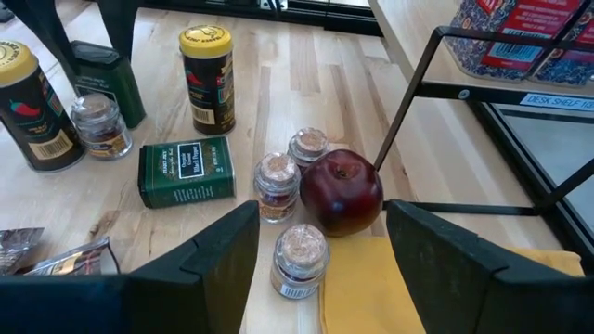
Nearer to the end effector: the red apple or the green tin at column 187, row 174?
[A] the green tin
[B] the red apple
B
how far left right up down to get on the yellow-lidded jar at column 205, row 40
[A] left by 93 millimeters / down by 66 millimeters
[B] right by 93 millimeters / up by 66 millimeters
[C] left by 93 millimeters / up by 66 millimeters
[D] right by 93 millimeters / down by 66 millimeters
C
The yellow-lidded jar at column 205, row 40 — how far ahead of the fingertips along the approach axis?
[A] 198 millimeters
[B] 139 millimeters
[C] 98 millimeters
A
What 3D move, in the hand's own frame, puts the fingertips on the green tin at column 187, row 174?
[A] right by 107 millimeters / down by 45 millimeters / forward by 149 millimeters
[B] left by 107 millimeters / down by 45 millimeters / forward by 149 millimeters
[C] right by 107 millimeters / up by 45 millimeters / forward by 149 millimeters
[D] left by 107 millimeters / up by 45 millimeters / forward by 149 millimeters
B
